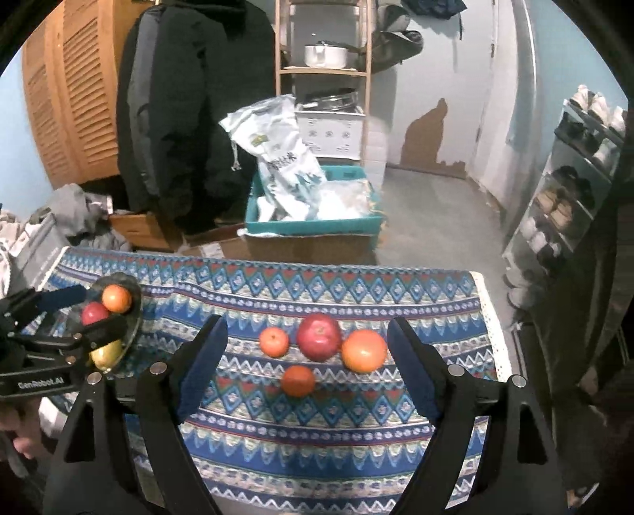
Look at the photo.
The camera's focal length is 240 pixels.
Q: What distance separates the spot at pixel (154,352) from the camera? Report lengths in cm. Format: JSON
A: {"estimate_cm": 31.4}
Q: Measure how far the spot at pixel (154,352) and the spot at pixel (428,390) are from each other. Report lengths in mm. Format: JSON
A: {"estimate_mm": 392}
